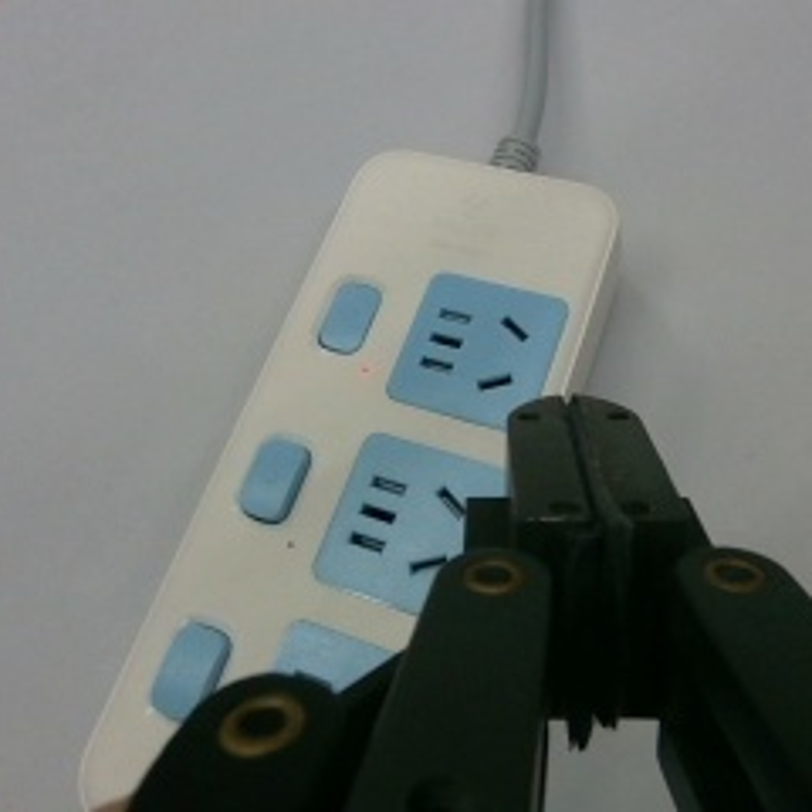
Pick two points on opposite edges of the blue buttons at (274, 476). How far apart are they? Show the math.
Actual span: about 1.8 cm
Edges: (256, 519), (290, 442)
Span in pixels = sqrt((290 - 256)^2 + (519 - 442)^2) = 84 px
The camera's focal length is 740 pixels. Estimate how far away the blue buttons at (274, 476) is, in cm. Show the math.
Distance = focal length * actual span / span in pixels = 740 * 1.8 / 84 = 15.9 cm
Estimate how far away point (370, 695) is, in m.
0.064
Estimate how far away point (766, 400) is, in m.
0.187
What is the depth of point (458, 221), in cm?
18.1
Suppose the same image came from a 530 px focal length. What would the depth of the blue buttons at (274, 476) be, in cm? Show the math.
Distance = focal length * actual span / span in pixels = 530 * 1.8 / 84 = 11.4 cm
